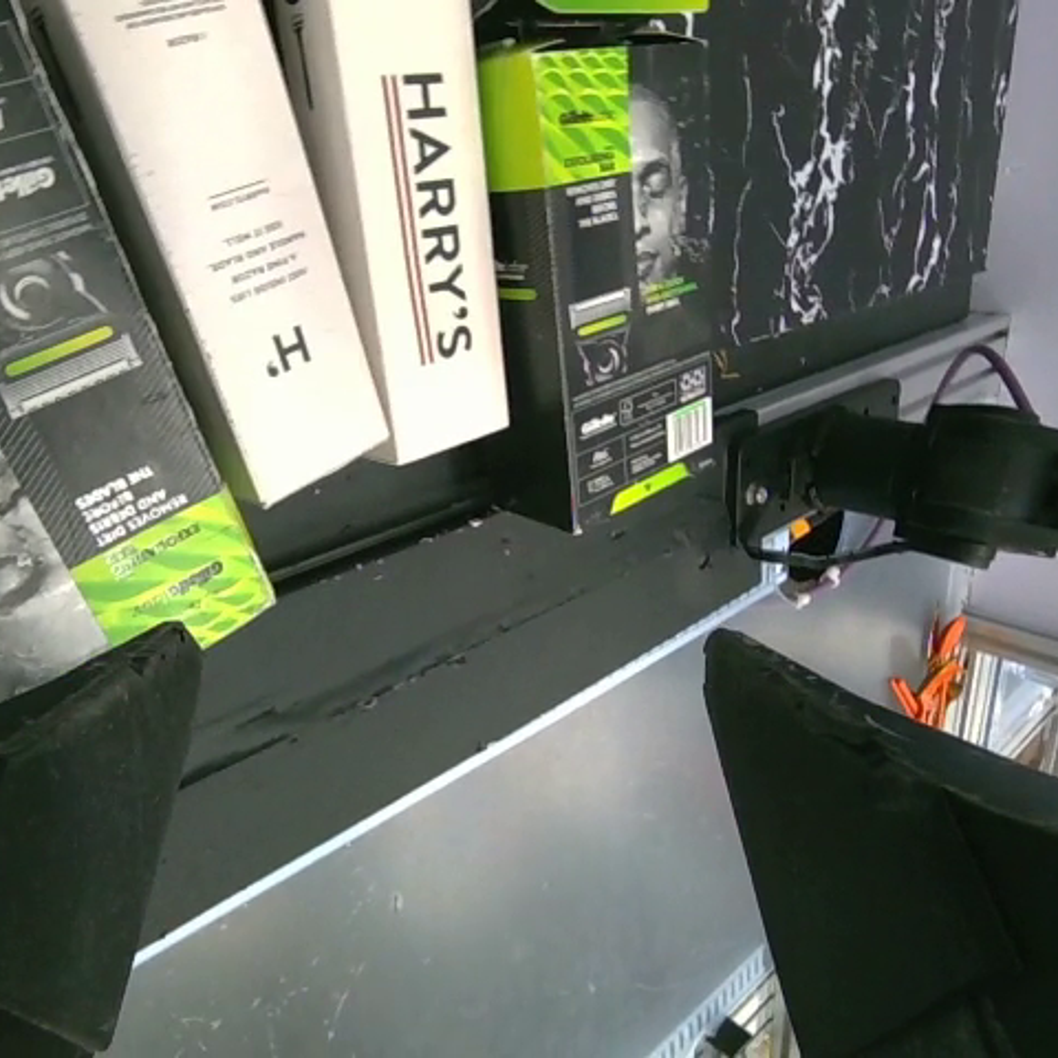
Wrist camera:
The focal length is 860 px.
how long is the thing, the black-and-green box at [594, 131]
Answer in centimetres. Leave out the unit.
17.9
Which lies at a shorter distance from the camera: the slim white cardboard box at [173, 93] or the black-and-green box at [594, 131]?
slim white cardboard box
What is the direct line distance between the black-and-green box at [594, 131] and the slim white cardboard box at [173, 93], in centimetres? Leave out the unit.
15.1
